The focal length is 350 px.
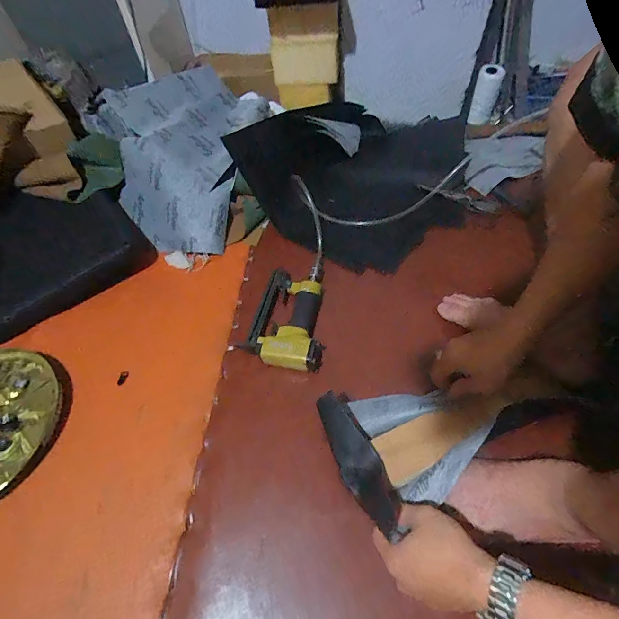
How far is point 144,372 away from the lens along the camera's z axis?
0.605 m

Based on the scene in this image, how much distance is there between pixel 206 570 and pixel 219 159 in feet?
2.394

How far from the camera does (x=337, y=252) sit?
0.707m

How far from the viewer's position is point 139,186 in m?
0.762

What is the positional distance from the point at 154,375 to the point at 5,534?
264mm

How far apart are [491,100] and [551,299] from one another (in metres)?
0.749

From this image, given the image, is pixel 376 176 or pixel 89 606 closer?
pixel 89 606

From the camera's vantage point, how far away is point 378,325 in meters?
0.652

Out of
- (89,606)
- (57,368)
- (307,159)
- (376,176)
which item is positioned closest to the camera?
(89,606)

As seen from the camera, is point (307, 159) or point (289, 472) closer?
point (289, 472)

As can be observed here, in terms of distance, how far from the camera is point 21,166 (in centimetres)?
71.1

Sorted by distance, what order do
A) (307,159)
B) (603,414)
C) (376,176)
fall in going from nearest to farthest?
(603,414) → (307,159) → (376,176)

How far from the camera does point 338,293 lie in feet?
2.246

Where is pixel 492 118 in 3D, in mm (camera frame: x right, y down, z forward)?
(494, -514, 951)

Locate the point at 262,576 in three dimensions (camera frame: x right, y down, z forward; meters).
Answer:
(-0.056, 0.321, 0.425)

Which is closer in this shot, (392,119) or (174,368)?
(174,368)

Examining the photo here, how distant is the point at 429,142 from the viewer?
3.042ft

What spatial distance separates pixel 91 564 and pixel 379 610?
348mm

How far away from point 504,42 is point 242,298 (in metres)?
0.865

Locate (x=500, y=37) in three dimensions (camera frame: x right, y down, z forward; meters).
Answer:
(0.447, -0.637, 0.827)

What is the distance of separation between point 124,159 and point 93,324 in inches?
14.98

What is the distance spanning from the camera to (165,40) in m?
0.932

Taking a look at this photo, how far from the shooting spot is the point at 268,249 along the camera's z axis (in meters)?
0.771
